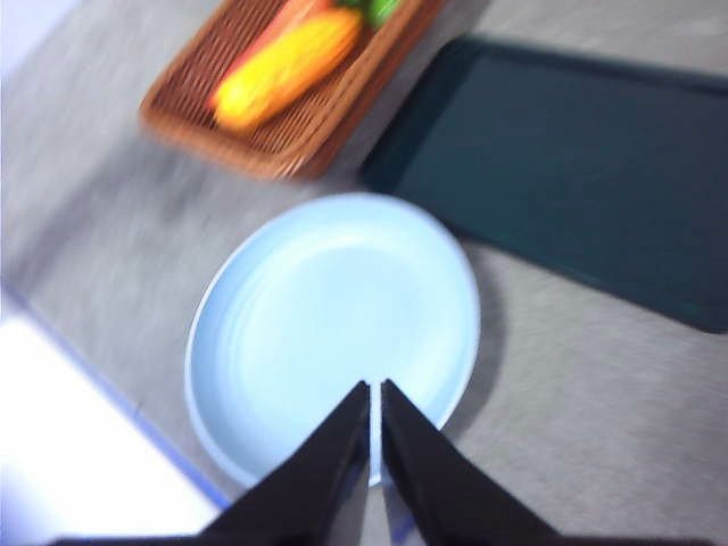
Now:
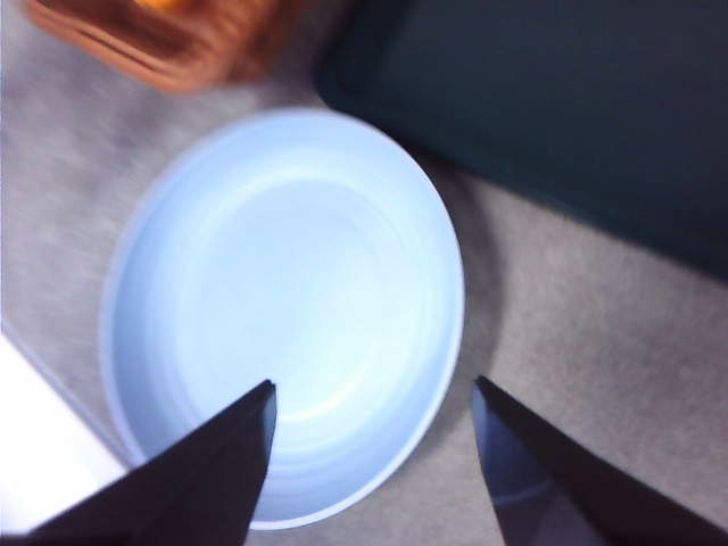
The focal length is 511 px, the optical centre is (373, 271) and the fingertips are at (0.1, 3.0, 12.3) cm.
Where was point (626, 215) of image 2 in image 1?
[589, 269]
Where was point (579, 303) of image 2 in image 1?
[560, 330]
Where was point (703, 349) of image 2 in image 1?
[650, 360]
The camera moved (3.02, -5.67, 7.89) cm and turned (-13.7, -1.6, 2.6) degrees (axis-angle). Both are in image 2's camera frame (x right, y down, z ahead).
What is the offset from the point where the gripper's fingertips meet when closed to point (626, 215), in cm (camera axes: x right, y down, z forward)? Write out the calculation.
Match in image 1: (589, 269)
Lens distortion: small
Corrected for the turn = (589, 269) rotated by (13.7, 1.6, -2.6) degrees = (610, 133)
Parallax in y = 133 - 215 = -82 px
Pixels from centre = 133 - 271 = -138 px
Depth = (focal length * move down - pixels from centre * move ahead) / parallax = (511 * (-5.67) - (-138) * 7.89) / (-82) = (-2897.37 - (-1088.82)) / (-82) = -1808.55 / (-82) = 22.1 cm
Right of the camera = (x - centre x) * depth / focal length = (626 - 373) * 22.1 / 511 = 10.9 cm
Down from the camera = (y - centre y) * depth / focal length = (215 - 271) * 22.1 / 511 = -2.4 cm
Offset = (right, down, depth) - fingertips = (10.9, -2.4, 22.1) - (0.1, 3.0, 12.3) = (10.8, -5.4, 9.8) cm
Is that point where the fingertips would close? no
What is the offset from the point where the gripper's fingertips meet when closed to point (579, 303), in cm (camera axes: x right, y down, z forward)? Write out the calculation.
Match in image 1: (560, 330)
Lens distortion: small
Corrected for the turn = (560, 330) rotated by (13.7, 1.6, -2.6) degrees = (577, 198)
Parallax in y = 198 - 303 = -105 px
Pixels from centre = 198 - 271 = -73 px
Depth = (focal length * move down - pixels from centre * move ahead) / parallax = (511 * (-5.67) - (-73) * 7.89) / (-105) = (-2897.37 - (-575.97)) / (-105) = -2321.4 / (-105) = 22.1 cm
Right of the camera = (x - centre x) * depth / focal length = (579 - 373) * 22.1 / 511 = 8.9 cm
Down from the camera = (y - centre y) * depth / focal length = (303 - 271) * 22.1 / 511 = 1.4 cm
Offset = (right, down, depth) - fingertips = (8.9, 1.4, 22.1) - (0.1, 3.0, 12.3) = (8.8, -1.6, 9.8) cm
Is that point where the fingertips would close? no
